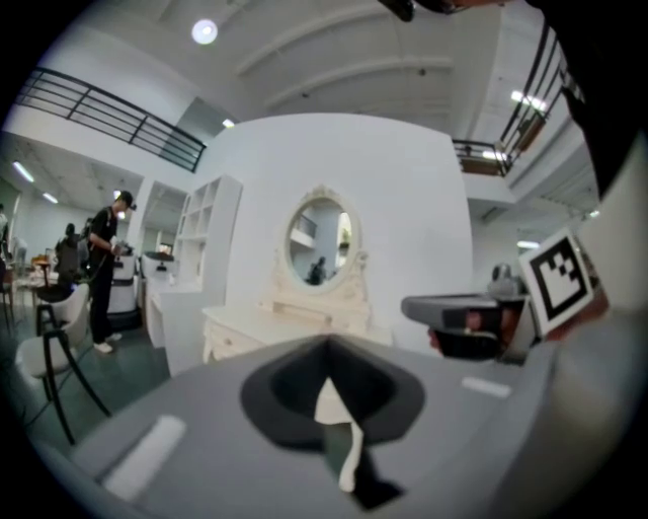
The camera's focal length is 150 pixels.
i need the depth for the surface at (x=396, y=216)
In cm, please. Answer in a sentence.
Relative to the camera, the surface at (x=396, y=216) sits at a depth of 79.6 centimeters.
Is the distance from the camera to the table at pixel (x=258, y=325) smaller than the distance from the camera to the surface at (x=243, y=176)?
yes
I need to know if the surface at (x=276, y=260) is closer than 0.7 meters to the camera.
no
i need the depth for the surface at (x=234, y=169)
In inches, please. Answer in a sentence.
The z-distance from the camera to the surface at (x=234, y=169) is 61.7 inches.
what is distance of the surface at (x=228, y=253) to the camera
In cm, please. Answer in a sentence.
The range from the camera to the surface at (x=228, y=253) is 132.6 centimeters.
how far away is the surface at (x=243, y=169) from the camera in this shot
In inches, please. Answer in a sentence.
The z-distance from the camera to the surface at (x=243, y=169) is 57.9 inches.
